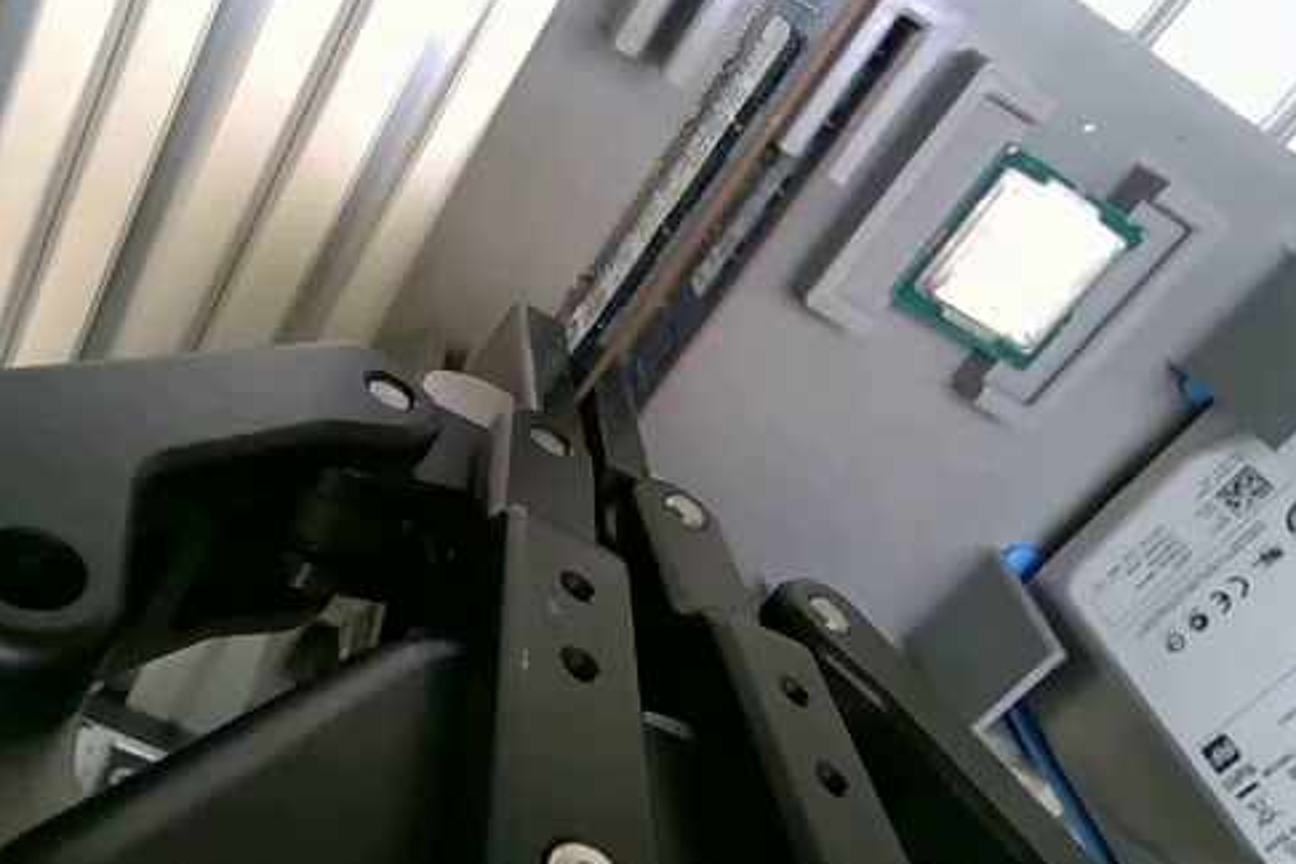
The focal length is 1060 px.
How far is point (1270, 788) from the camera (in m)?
0.192
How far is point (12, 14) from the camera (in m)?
0.213
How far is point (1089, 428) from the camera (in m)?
0.247
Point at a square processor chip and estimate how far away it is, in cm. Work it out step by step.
Pixel: (1028, 241)
Endpoints: (961, 334), (1076, 188)
Span in the image = √((1076 − 961)² + (334 − 188)²) = 186 px
Physical span ≈ 3.6 cm
Distance = focal length × physical span ÷ span in the image = 1060 × 3.6 ÷ 186 = 20.5 cm
